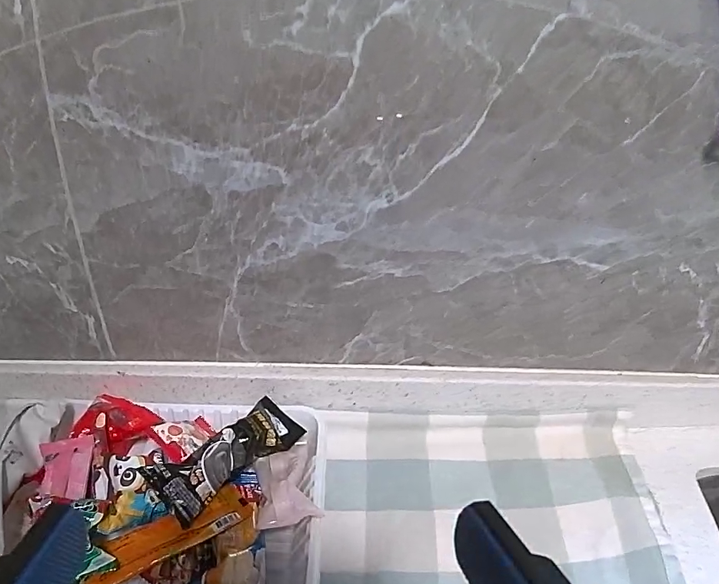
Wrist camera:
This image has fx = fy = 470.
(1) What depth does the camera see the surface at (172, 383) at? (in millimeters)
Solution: 364 mm
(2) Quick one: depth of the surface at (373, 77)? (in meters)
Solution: 0.275 m
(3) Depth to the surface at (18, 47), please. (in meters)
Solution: 0.236 m
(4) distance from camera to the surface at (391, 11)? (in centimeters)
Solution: 25.4 cm
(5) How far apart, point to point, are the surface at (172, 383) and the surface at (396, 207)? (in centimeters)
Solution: 22.8 cm
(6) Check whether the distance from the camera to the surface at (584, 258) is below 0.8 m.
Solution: yes
